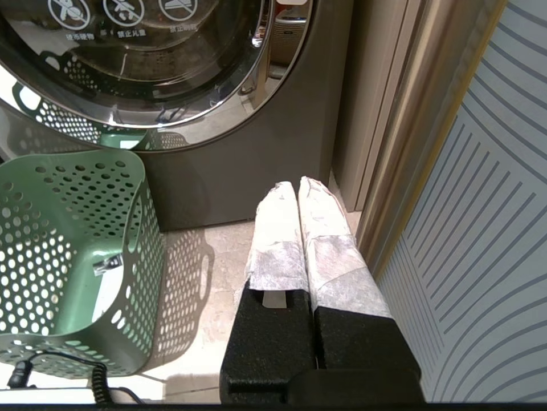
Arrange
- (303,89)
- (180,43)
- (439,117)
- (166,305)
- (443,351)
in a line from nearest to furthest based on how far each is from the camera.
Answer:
1. (439,117)
2. (443,351)
3. (180,43)
4. (303,89)
5. (166,305)

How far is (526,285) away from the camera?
235mm

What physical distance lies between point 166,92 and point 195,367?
53.1 cm

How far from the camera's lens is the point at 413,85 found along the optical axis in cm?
28.6

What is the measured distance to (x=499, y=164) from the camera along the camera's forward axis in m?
0.245

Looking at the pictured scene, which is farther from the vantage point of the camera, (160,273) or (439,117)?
(160,273)

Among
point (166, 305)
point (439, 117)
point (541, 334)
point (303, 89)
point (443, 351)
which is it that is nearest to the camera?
point (541, 334)

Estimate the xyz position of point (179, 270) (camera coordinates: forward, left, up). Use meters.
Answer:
(0.880, 0.224, -0.156)

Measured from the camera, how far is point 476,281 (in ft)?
0.943

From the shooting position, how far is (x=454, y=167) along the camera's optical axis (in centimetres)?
29.6

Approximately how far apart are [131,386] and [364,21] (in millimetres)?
799

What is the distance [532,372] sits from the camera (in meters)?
0.242

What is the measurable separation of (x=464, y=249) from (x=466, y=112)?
4.23 inches

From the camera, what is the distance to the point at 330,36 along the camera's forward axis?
59.2 cm

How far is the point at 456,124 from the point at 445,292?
15.2 centimetres

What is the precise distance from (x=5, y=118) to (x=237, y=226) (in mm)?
532

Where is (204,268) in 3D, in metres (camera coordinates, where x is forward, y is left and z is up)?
(0.881, 0.165, -0.151)

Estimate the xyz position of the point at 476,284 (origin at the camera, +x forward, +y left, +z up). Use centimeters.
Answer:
(28.8, -15.8, -6.2)

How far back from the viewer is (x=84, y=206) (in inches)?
31.74

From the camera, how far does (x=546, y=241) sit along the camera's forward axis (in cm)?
21.6

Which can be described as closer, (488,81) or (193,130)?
(488,81)

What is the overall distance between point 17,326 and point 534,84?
0.847 metres

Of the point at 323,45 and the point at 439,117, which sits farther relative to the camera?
the point at 323,45
